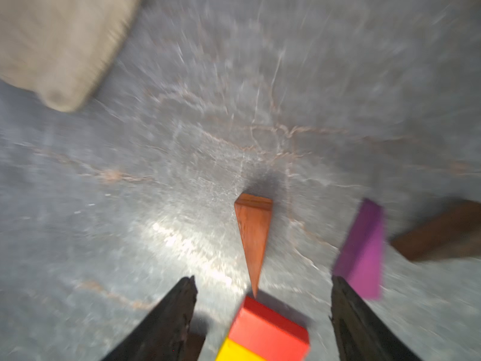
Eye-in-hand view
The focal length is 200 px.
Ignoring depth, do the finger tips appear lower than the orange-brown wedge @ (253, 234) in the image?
yes
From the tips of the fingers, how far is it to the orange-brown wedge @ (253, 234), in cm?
4.2 centimeters
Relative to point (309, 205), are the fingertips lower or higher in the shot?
lower
